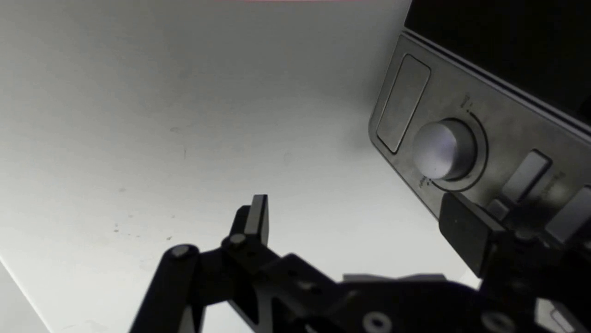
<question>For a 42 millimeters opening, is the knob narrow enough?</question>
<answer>Yes.</answer>
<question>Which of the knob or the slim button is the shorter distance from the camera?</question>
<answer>Closer: the slim button</answer>
